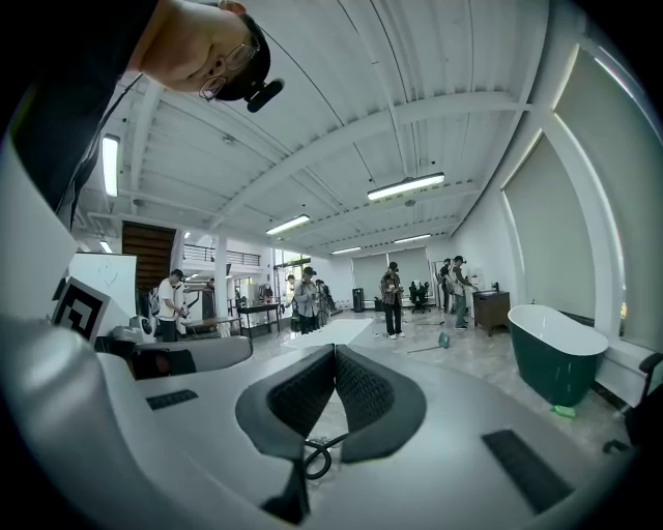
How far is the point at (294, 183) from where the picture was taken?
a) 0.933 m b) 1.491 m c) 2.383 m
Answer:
c
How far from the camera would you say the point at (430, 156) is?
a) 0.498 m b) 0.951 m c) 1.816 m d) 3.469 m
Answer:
c
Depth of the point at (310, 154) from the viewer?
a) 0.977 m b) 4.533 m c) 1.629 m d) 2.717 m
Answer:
c
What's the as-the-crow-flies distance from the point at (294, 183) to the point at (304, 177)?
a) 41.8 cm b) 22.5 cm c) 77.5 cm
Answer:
b
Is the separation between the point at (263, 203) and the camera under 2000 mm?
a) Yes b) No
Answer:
b
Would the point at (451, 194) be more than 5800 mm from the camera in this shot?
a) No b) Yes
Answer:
a
